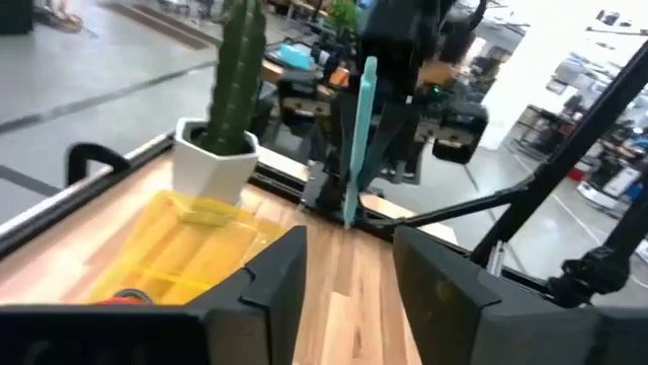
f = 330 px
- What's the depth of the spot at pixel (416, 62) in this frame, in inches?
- Somewhere near 11.0in.
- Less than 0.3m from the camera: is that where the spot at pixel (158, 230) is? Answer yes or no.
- no
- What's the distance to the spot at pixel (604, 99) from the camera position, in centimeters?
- It's roughly 54.5cm from the lens.
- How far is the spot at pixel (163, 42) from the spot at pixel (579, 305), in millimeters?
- The distance is about 4579mm.
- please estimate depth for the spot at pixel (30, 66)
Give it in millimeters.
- That's 2394mm.
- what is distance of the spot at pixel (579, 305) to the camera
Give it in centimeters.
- 73.9cm from the camera.
